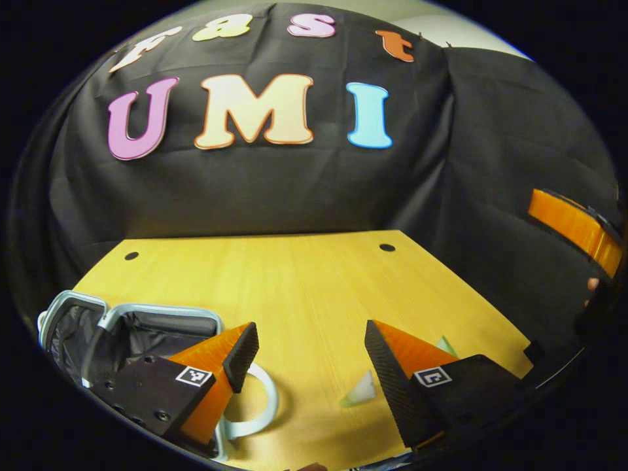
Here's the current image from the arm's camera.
From this vantage point, how far off is the surface at (238, 306)?
A: 0.794 metres B: 0.368 metres C: 1.716 metres
B

Which one is closer up, the surface at (272, 350) or the surface at (398, 92)?
A: the surface at (398, 92) B: the surface at (272, 350)
B

What depth does the camera see the surface at (346, 135) at?
A: 0.581 metres B: 0.327 metres
A

Of the surface at (263, 86) and the surface at (400, 238), which one is farther from the camera?
A: the surface at (400, 238) B: the surface at (263, 86)
A

What's the z-distance of the surface at (218, 261) from the camera?
A: 0.505 metres B: 0.279 metres
A

